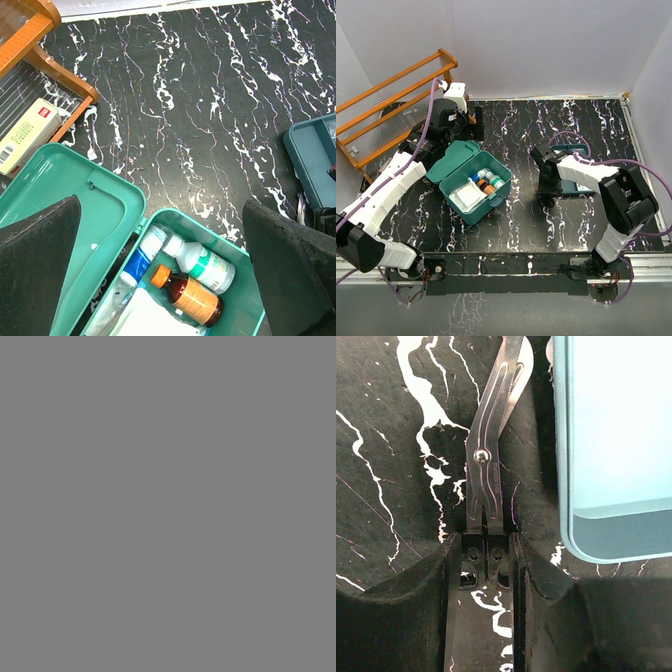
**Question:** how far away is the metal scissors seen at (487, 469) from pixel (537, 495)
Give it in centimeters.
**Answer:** About 2.9 cm.

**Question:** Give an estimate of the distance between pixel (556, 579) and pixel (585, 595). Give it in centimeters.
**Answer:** About 4.7 cm.

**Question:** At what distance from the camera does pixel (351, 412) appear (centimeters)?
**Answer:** About 11.1 cm.

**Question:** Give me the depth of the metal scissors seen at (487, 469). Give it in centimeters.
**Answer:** About 12.5 cm.

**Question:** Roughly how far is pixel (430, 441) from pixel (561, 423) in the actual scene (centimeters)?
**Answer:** About 5.8 cm.

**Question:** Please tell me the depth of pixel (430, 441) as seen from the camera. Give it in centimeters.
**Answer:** About 11.9 cm.

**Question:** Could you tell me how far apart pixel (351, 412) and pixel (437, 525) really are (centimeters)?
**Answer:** About 6.6 cm.

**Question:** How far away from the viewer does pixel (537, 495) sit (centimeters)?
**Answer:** About 13.7 cm.

